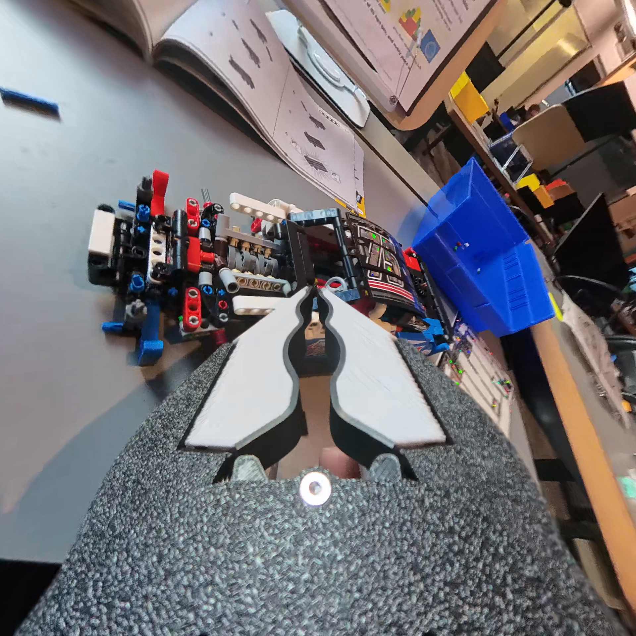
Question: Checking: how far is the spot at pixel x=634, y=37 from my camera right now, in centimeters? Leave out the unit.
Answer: 422.8

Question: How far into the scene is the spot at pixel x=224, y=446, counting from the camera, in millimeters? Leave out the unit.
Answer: 63

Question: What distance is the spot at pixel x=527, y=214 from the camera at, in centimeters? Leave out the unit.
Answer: 165.5

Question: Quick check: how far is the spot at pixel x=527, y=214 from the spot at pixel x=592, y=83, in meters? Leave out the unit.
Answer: 5.898

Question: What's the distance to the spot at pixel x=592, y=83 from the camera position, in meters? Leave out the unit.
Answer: 4.747

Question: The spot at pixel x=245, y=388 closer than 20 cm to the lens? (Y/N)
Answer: Y

